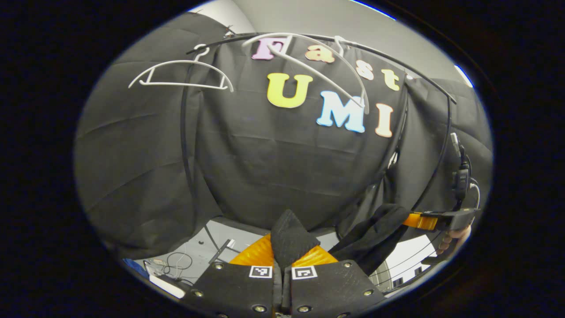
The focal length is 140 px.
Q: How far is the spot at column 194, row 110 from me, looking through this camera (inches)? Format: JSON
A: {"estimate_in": 33}
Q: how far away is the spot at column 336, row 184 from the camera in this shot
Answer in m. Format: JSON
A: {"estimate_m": 0.93}
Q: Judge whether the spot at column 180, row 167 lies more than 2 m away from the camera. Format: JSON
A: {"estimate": false}
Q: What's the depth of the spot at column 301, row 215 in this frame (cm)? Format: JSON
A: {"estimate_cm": 105}
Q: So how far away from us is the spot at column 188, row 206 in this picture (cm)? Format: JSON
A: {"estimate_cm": 84}
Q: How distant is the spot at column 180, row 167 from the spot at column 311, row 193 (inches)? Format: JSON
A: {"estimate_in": 38}
